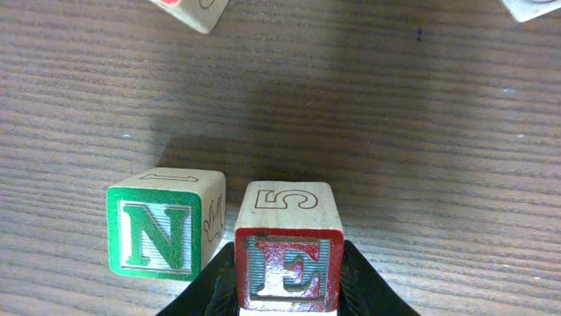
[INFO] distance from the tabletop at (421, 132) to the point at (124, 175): 118 mm
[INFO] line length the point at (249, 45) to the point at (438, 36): 68 mm
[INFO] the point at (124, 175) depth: 115 mm
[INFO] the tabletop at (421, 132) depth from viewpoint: 107 mm
